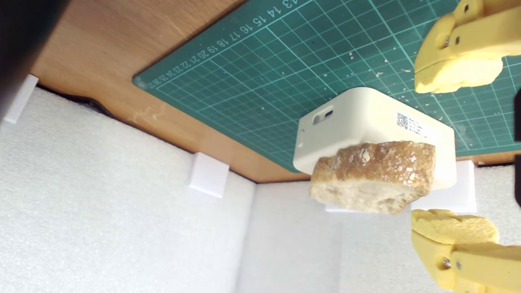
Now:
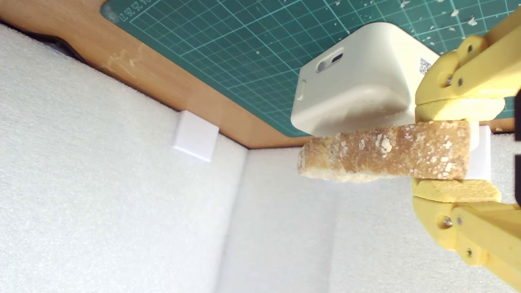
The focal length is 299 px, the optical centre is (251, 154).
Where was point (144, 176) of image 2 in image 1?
[163, 214]
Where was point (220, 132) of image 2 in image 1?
[230, 170]
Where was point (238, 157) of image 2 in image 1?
[248, 192]
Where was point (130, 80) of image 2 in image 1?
[151, 129]
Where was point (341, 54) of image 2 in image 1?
[331, 111]
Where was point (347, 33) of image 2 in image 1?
[336, 94]
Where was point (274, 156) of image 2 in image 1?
[280, 190]
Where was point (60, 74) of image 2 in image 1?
[92, 128]
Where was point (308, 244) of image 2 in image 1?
[317, 274]
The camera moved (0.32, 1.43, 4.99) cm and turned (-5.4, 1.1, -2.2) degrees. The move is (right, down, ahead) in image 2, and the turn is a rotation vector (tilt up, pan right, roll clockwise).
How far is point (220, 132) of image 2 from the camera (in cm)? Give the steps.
In image 1: (230, 170)
Lens distortion: small
With the camera's turn undone = (230, 170) rotated by (5.4, -1.1, 2.2) degrees = (224, 141)
Parallax in y = 141 - 132 = 9 px, too small to triangulate
Depth by eye ≈ 56.8 cm
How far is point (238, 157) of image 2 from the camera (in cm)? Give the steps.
In image 1: (248, 192)
Lens distortion: small
With the camera's turn undone = (248, 192) rotated by (5.4, -1.1, 2.2) degrees = (241, 163)
Parallax in y = 163 - 157 = 6 px, too small to triangulate
Depth by eye ≈ 59.9 cm
